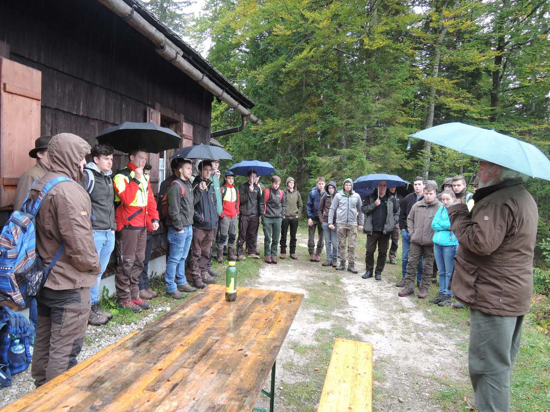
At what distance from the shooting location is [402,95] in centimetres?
1442

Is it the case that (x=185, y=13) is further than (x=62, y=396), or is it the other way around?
(x=185, y=13)

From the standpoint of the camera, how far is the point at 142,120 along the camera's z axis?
5.60m

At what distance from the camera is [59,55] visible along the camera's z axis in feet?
12.9

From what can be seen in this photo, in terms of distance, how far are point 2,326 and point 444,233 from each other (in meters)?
5.94

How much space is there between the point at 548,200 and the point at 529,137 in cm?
276

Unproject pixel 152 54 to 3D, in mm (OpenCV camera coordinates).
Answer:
(-2031, -2505, 5719)

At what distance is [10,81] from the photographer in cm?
327

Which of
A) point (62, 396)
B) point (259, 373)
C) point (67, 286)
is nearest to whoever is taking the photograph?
point (62, 396)

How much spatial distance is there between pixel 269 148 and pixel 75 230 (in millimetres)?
15035

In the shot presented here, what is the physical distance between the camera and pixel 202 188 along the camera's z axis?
6.00 meters

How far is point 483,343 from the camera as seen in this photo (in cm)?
256

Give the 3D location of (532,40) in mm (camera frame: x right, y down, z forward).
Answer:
(11152, -7186, 14977)

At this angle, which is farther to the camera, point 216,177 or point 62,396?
point 216,177

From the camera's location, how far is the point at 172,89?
21.2 ft

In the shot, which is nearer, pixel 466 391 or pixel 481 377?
pixel 481 377

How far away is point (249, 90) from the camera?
1728 cm

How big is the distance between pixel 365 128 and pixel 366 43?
3.46 meters

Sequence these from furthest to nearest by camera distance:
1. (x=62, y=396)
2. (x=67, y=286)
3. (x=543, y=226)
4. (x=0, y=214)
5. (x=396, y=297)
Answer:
(x=543, y=226) > (x=396, y=297) > (x=0, y=214) > (x=67, y=286) > (x=62, y=396)

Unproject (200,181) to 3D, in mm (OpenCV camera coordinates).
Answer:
(-1295, -427, 5984)

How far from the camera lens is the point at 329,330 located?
4.69m

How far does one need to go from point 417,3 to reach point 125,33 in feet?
54.5

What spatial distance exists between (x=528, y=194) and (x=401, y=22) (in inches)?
556
